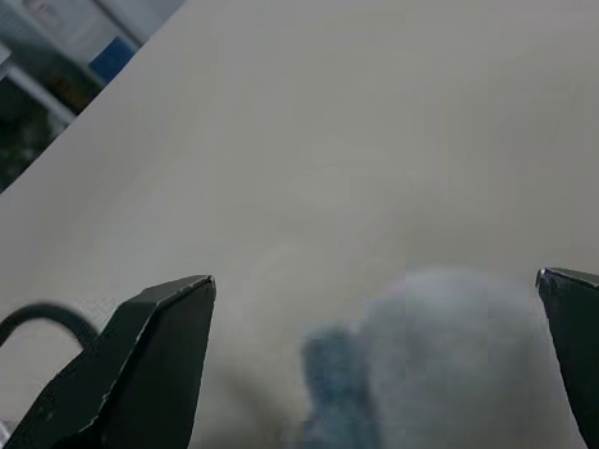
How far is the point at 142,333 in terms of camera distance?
0.231 feet

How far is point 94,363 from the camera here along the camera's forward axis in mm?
66

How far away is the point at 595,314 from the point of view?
82 mm

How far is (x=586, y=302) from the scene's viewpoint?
0.277 ft

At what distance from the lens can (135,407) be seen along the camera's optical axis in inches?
2.56

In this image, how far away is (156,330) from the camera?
0.239 ft

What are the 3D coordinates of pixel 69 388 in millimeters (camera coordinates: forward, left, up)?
(63, 28, -20)

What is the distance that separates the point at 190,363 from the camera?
8.8 centimetres

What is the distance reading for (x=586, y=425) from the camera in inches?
3.27

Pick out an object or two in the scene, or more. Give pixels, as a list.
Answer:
- blurred grey-white fuzzy ball [440, 378]

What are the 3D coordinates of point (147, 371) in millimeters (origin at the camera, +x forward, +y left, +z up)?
(69, 21, -20)
